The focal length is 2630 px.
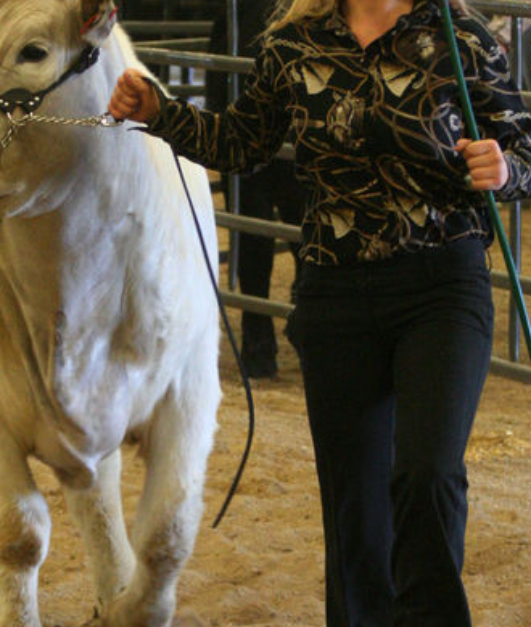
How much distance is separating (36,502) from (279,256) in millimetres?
10667

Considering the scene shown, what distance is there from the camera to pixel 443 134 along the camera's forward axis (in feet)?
15.5

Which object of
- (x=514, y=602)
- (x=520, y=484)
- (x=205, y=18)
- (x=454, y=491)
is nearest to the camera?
(x=454, y=491)

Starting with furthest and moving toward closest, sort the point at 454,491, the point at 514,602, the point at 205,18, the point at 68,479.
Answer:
the point at 205,18 > the point at 514,602 > the point at 68,479 > the point at 454,491

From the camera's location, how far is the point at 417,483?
4695 mm

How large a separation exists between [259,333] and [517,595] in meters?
4.52

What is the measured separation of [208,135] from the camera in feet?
17.1

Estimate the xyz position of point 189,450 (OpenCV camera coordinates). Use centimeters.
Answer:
(-17, 30, 570)

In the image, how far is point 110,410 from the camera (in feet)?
18.0

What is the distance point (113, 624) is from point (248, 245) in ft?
19.6

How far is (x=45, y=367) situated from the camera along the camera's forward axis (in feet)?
17.7

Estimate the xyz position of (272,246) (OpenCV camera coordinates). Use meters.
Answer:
(0.03, -0.30, 11.76)

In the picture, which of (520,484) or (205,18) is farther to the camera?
(205,18)

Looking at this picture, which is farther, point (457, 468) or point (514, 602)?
point (514, 602)

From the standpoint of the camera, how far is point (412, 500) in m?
4.72

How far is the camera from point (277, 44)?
5049mm

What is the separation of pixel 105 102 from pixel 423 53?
0.77 m

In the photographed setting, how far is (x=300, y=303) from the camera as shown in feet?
16.9

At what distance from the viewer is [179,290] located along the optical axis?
5.61 meters

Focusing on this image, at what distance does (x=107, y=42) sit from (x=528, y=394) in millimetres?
5625

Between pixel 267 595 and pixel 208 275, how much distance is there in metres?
1.33

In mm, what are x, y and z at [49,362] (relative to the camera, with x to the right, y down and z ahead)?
(-442, 100, 5367)
